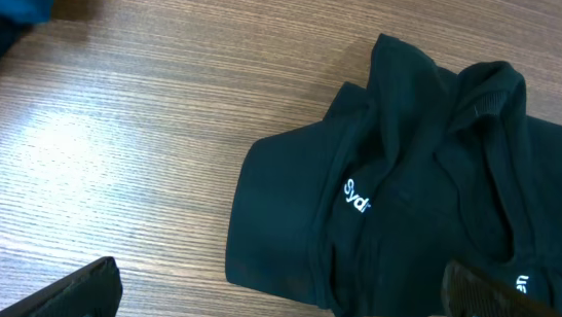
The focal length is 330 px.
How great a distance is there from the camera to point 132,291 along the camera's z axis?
0.722 ft

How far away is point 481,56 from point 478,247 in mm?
169

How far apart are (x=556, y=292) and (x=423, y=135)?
6.12 inches

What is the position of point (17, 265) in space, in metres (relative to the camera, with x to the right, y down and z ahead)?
(-0.168, 0.068, 0.213)

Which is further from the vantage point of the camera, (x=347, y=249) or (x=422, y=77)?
(x=422, y=77)

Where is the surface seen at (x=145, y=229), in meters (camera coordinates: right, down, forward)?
(-0.093, 0.048, 0.228)

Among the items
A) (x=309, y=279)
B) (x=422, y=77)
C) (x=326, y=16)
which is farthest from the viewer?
(x=326, y=16)

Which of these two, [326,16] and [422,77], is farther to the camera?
[326,16]

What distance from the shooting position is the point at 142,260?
0.224 metres

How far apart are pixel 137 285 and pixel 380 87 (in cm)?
21.5

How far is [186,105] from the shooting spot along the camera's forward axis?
0.810ft

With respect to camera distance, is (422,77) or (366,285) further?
(422,77)

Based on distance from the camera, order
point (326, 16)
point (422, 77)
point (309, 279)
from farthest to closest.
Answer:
point (326, 16) → point (422, 77) → point (309, 279)

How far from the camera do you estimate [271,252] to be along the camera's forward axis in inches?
8.63

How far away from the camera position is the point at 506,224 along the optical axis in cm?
24.0

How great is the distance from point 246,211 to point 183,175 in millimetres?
54

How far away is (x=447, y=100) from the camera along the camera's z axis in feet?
0.786

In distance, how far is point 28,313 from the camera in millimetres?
63

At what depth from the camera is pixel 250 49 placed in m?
0.262

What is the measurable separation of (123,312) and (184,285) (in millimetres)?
41

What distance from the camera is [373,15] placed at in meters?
0.283

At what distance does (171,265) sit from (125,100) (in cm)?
12.1

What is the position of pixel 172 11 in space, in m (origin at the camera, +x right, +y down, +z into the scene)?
(-0.085, -0.114, 0.258)
